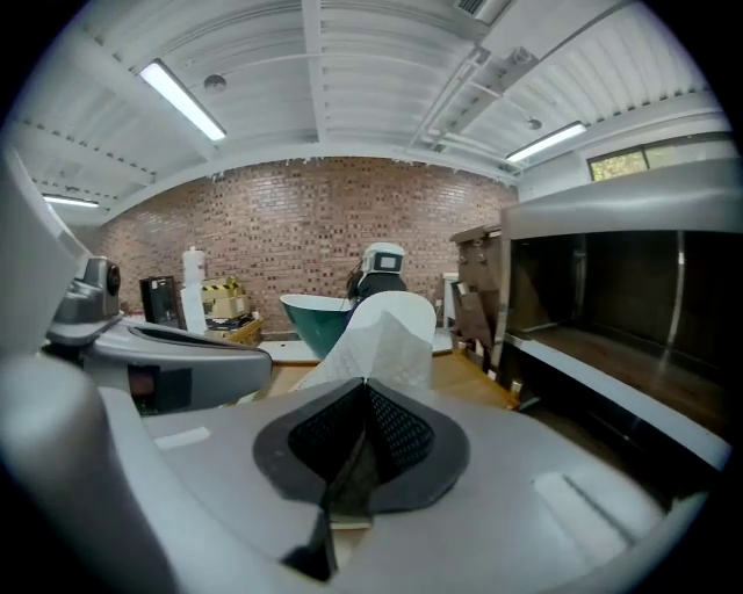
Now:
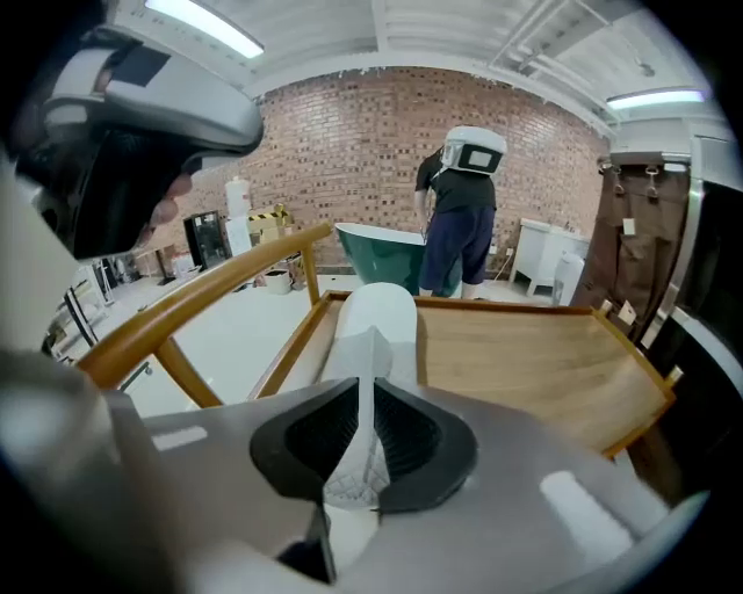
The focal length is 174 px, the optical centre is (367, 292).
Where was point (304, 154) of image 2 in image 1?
[255, 232]
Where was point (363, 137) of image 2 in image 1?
[305, 220]
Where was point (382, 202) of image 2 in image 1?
[322, 274]
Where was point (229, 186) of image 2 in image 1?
[186, 255]
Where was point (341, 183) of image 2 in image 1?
[287, 259]
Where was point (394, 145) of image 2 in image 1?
[330, 226]
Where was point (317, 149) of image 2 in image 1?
[266, 228]
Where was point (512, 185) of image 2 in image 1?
[431, 247]
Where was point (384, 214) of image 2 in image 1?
[325, 284]
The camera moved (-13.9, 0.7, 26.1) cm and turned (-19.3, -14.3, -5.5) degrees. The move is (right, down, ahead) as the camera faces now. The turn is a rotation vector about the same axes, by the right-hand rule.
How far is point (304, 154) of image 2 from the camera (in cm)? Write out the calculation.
Match in image 1: (255, 232)
Lens distortion: too large to triangulate
Depth: about 159.0 cm
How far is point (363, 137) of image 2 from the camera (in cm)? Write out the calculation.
Match in image 1: (305, 220)
Lens distortion: too large to triangulate
Depth: about 146.5 cm
